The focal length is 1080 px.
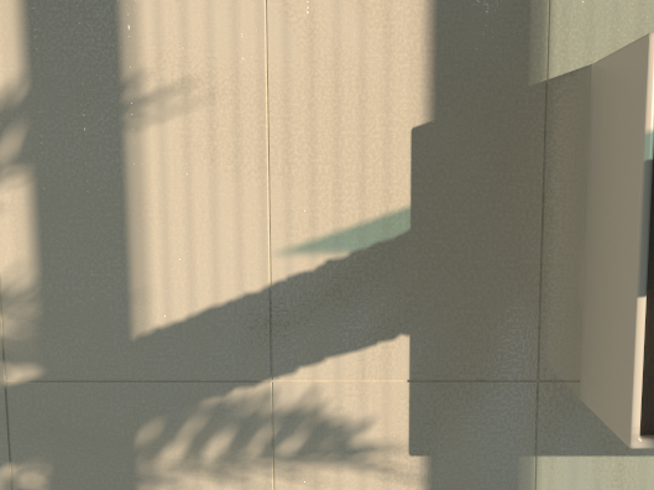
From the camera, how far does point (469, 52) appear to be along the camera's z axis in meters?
3.23

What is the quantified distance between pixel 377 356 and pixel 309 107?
2.53ft

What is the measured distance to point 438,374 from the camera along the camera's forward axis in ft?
10.8

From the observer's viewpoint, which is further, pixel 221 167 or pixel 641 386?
pixel 221 167

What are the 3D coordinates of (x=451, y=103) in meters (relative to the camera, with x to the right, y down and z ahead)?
(0.37, -0.41, 3.24)

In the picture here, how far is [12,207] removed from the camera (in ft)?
10.8

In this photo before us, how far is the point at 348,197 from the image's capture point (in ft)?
10.7

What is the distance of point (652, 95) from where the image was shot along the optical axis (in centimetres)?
258

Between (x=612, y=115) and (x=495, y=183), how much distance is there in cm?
45

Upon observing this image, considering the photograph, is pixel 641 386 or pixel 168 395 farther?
pixel 168 395

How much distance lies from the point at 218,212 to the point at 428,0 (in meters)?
0.87

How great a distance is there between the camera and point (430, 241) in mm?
3264

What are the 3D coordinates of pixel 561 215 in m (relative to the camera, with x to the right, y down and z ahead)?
(0.70, -0.09, 3.25)

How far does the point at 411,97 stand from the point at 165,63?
2.38 feet

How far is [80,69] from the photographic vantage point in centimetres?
328

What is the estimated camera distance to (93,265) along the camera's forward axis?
3.30 m

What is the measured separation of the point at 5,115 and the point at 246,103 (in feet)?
2.34

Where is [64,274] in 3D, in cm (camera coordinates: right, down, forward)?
(-79, 9, 331)

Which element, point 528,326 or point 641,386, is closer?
point 641,386

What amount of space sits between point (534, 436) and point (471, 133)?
94 centimetres

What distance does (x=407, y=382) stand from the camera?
10.8 feet
